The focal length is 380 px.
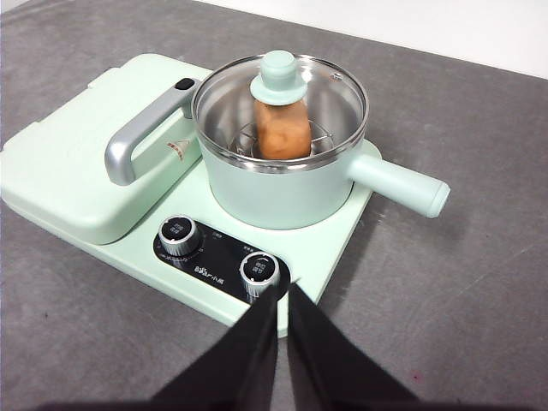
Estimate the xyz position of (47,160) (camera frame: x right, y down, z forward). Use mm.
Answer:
(-231, -43, 385)

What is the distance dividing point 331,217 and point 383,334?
0.384 ft

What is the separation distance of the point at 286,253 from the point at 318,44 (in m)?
0.480

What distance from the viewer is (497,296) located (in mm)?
379

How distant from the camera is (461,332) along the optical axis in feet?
1.171

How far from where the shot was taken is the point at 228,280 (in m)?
0.330

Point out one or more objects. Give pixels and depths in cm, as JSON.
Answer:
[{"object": "potato", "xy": [282, 131], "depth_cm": 34.0}, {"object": "lid", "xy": [279, 85], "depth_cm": 31.5}, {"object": "small steamer", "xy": [282, 184], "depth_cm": 31.6}]

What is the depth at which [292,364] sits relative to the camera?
0.366 feet

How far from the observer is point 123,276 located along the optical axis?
0.400 meters

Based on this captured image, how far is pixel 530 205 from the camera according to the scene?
451mm

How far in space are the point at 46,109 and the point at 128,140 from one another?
0.330 m

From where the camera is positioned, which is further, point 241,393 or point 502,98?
point 502,98

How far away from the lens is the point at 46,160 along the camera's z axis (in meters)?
0.385

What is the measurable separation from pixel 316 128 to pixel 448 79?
0.338m

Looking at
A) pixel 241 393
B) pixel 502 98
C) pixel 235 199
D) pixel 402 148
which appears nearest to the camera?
pixel 241 393

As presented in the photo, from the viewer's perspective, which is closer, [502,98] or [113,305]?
[113,305]

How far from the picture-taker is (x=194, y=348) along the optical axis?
1.153ft

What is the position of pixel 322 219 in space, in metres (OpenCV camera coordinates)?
(0.040, 0.015, 0.369)
